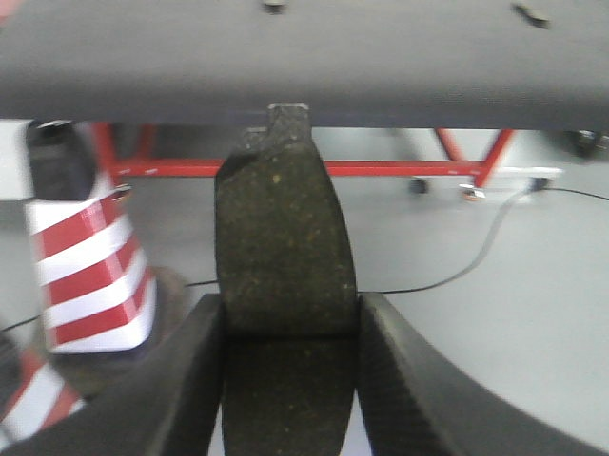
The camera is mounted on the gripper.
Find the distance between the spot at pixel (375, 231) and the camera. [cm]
160.9 centimeters
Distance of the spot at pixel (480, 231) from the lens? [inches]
65.0 inches
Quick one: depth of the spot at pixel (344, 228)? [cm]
12.1 centimeters
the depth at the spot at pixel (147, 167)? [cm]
160.3 centimeters
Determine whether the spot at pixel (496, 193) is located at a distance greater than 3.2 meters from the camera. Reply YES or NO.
NO
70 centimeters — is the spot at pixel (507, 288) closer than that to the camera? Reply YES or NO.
NO
